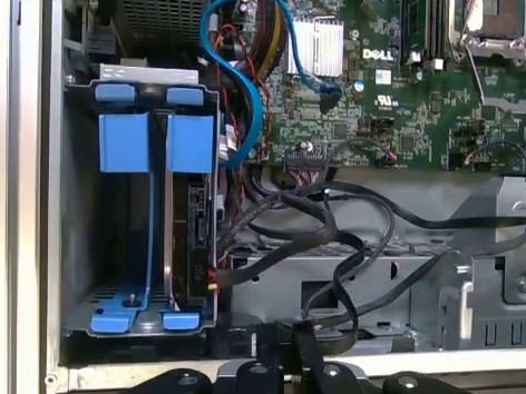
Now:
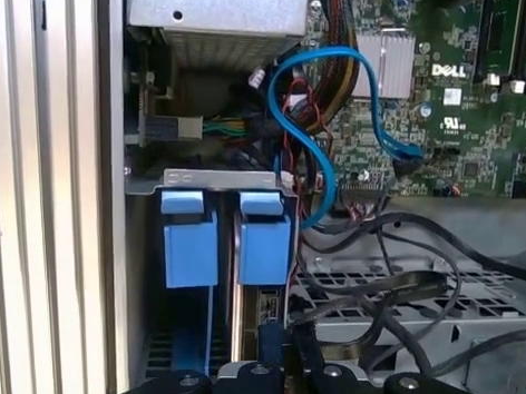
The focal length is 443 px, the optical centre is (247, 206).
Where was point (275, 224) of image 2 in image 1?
[199, 117]
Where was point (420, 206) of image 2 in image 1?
[365, 180]
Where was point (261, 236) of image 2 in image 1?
[186, 126]
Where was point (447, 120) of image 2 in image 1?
[380, 98]
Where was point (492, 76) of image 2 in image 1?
[413, 54]
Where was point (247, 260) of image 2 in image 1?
[175, 149]
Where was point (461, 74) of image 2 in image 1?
[389, 57]
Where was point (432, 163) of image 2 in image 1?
[371, 136]
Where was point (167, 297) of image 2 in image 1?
[123, 260]
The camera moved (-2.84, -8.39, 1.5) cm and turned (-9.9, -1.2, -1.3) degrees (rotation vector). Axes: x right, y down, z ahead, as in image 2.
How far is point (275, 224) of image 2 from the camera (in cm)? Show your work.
Match in image 1: (199, 117)
Lens distortion: small
Without the rotation = (199, 117) rotated by (9.9, 1.2, 1.3) degrees = (209, 33)
Shift in y = 33 - 224 = -191 px
Pixels from centre = 33 - 206 = -173 px
Depth = (focal length * move down - pixels from centre * move ahead) / shift = (443 * (-8.39) - (-173) * 1.5) / (-191) = (-3716.77 - (-259.5)) / (-191) = -3457.27 / (-191) = 18.1 cm
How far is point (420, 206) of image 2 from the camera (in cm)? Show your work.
Match in image 1: (365, 180)
Lens distortion: small
Without the rotation = (365, 180) rotated by (9.9, 1.2, 1.3) degrees = (380, 104)
Shift in y = 104 - 206 = -102 px
Pixels from centre = 104 - 206 = -102 px
Depth = (focal length * move down - pixels from centre * move ahead) / shift = (443 * (-8.39) - (-102) * 1.5) / (-102) = (-3716.77 - (-153)) / (-102) = -3563.77 / (-102) = 34.9 cm
